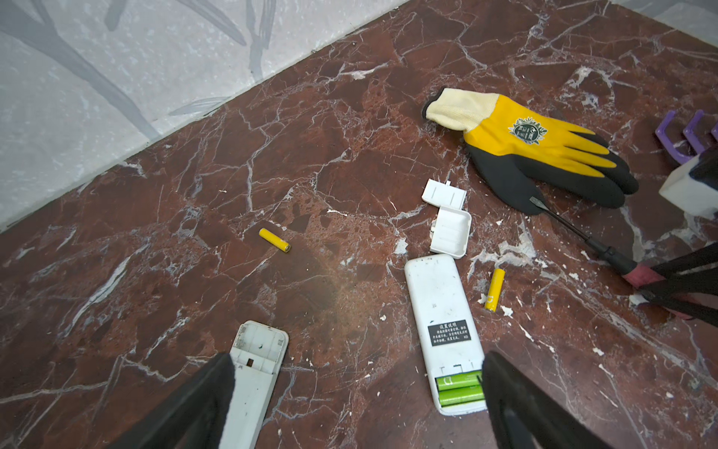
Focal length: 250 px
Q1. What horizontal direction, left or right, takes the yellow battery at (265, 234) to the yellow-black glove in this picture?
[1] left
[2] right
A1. 2

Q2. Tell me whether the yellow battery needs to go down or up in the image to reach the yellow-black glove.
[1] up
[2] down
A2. 1

